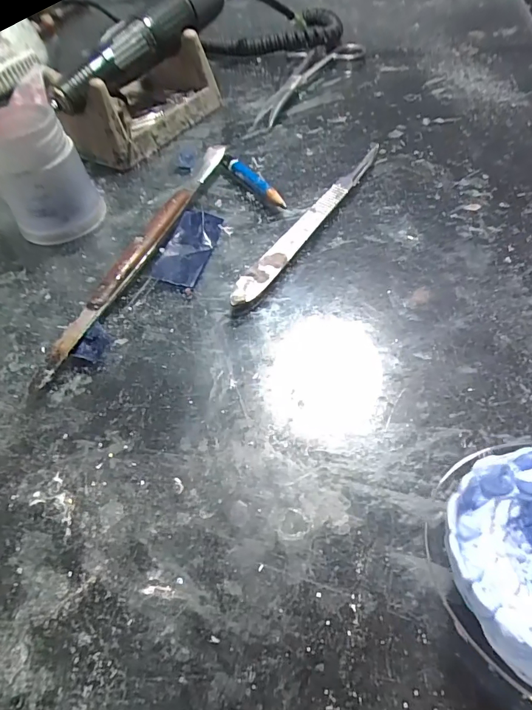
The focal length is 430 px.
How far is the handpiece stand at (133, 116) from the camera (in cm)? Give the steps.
Opposite edges: (72, 141), (211, 68)
True span across the view ≈ 10.0 cm
Span in the image = √((211 − 72)² + (141 − 68)²) = 157 px
Distance = focal length × true span / span in the image = 430 × 10.0 / 157 = 27.4 cm
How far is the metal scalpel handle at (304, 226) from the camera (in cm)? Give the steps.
Opposite edges: (376, 143), (234, 309)
True span across the view ≈ 10.8 cm
Span in the image = √((376 − 234)² + (309 − 143)²) = 218 px
Distance = focal length × true span / span in the image = 430 × 10.8 / 218 = 21.3 cm
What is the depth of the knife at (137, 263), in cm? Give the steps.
Opposite edges: (223, 147), (34, 385)
True span across the view ≈ 14.4 cm
Span in the image = √((223 − 34)² + (385 − 147)²) = 304 px
Distance = focal length × true span / span in the image = 430 × 14.4 / 304 = 20.4 cm
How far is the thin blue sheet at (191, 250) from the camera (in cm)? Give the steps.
Opposite edges: (208, 213), (169, 284)
True span across the view ≈ 3.9 cm
Span in the image = √((208 − 169)² + (284 − 213)²) = 81 px
Distance = focal length × true span / span in the image = 430 × 3.9 / 81 = 20.7 cm
